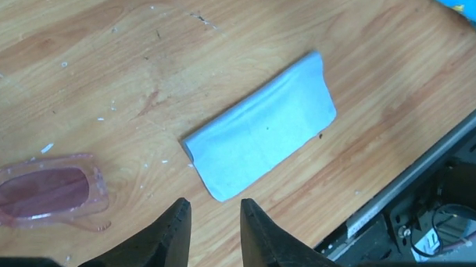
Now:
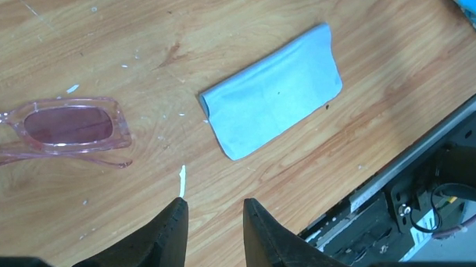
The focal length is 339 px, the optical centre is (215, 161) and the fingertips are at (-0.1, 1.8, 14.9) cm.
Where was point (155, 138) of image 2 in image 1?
[138, 188]
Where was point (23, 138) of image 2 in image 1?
out of view
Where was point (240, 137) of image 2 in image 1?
[227, 177]
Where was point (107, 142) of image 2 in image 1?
[84, 205]
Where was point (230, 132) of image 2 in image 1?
[216, 174]
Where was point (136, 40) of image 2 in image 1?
[111, 92]
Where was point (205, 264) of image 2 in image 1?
out of view
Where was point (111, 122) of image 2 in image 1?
[87, 182]
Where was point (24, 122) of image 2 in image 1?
out of view
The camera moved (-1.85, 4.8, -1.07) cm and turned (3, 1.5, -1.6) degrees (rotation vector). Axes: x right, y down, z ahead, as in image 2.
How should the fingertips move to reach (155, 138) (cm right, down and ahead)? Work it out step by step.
In image 1: (138, 188)
Lens distortion: small
Corrected for the turn = (138, 188) rotated by (-3, -1.5, 1.6) degrees = (127, 204)
Parallax in y = 204 − 138 = 66 px
Pixels from centre = 204 − 161 = 43 px
Depth = (focal length × move down − pixels from centre × move ahead) ÷ parallax = (339 × 4.8 − 43 × (-1.07)) ÷ 66 = (1627.2 − (-46.01)) ÷ 66 = 1673.21 ÷ 66 = 25.4 cm
Right of the camera = (x − centre x) × depth ÷ focal length = (155 − 215) × 25.4 ÷ 339 = -4.5 cm
Down from the camera = (y − centre y) × depth ÷ focal length = (138 − 161) × 25.4 ÷ 339 = -1.7 cm
Offset = (right, down, depth) − fingertips = (-4.5, -1.7, 25.4) − (-0.1, 1.8, 14.9) = (-4.4, -3.5, 10.5) cm
Would the fingertips close on that exact spot? no
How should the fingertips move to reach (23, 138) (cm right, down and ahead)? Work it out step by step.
In image 1: out of view, so can't triangulate
Depth ≈ 19.6 cm
Right of the camera ≈ -11.3 cm
Down from the camera ≈ -1.3 cm
Offset = (right, down, depth) − fingertips = (-11.3, -1.3, 19.6) − (-0.1, 1.8, 14.9) = (-11.2, -3.1, 4.7) cm
Would the fingertips close on that exact spot? no
